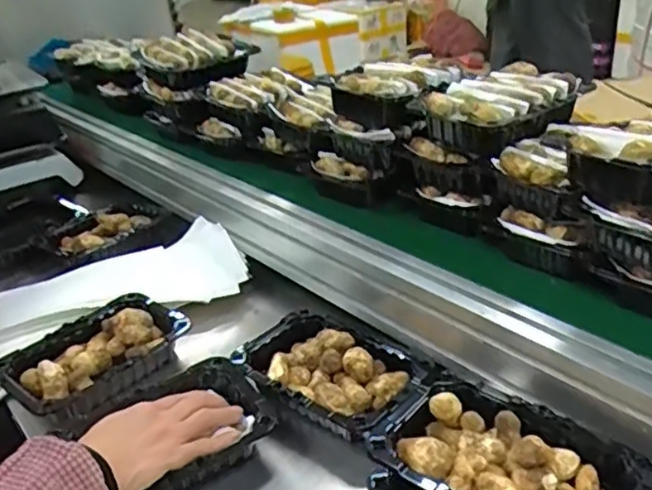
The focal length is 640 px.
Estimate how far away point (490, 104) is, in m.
0.666
